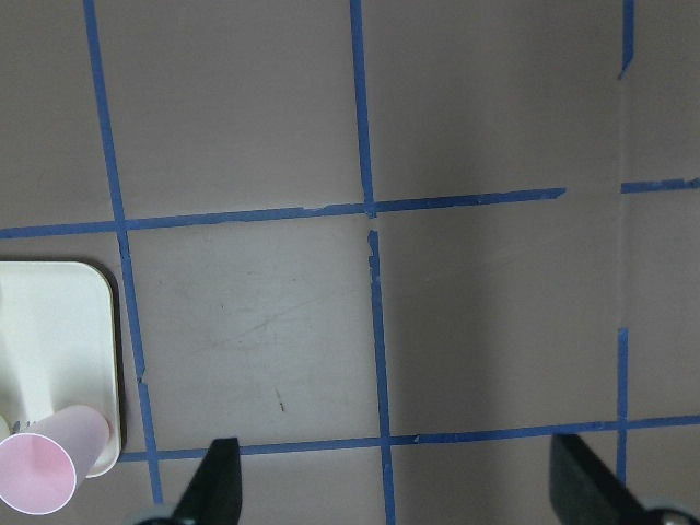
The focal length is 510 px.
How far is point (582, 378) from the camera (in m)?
0.509
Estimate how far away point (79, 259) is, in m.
0.493
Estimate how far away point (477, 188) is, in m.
0.481
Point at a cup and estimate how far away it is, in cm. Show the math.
Pixel: (47, 459)
Edge pixels: (35, 424), (72, 495)
Apparent size = sqrt((72 - 35)^2 + (495 - 424)^2) = 80 px
True size: about 7.2 cm
Depth = focal length * true size / apparent size = 510 * 7.2 / 80 = 45.9 cm
